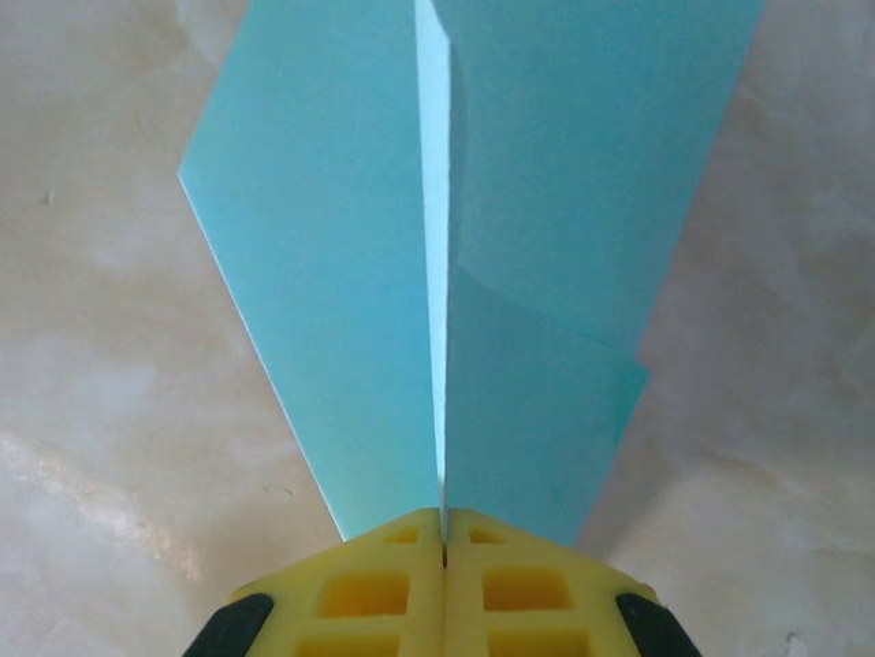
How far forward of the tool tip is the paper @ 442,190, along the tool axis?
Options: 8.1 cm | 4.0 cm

4.0 cm

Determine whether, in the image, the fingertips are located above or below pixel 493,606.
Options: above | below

above

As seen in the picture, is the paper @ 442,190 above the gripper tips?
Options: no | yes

yes

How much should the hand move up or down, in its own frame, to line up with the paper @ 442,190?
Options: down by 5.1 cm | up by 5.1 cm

up by 5.1 cm

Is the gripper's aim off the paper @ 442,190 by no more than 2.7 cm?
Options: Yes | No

No

